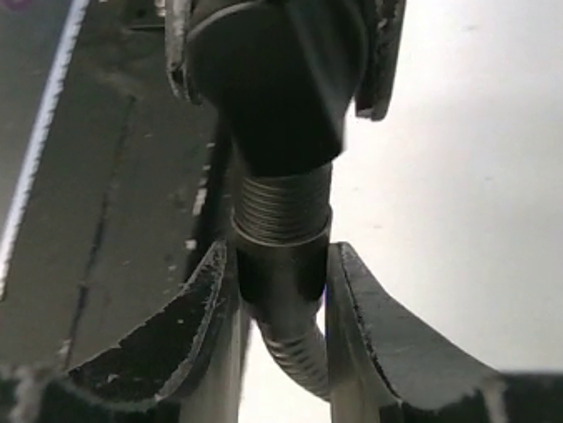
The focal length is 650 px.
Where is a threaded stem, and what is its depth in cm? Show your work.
Pixel: (282, 210)
Edges: (235, 215), (329, 201)
Span in the image = √((329 - 235)² + (215 - 201)²) = 95 px
True span ≈ 1.9 cm
Distance = focal length · true span / span in the image = 650 · 1.9 / 95 = 13.0 cm
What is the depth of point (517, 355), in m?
0.286
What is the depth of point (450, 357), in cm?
7.9
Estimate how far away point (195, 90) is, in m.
0.103
